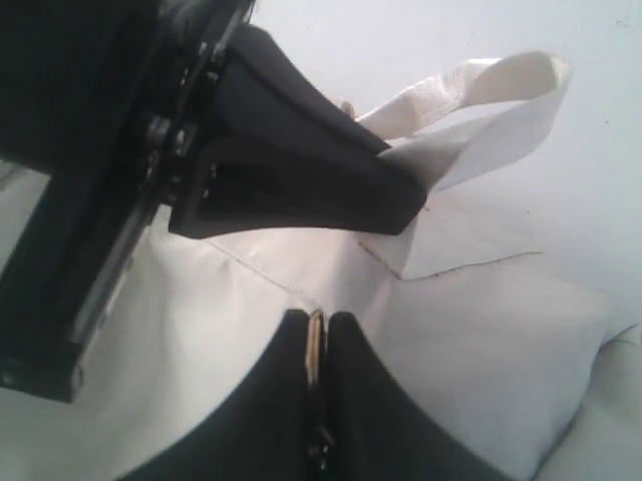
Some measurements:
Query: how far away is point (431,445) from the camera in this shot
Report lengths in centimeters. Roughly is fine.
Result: 7
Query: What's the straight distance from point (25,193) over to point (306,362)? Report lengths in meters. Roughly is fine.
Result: 0.27
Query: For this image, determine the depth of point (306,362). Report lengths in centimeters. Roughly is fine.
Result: 9
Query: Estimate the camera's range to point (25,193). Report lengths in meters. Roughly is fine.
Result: 0.29
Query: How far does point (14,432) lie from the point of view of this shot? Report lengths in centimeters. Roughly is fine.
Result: 28
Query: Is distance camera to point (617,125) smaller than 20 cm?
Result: no
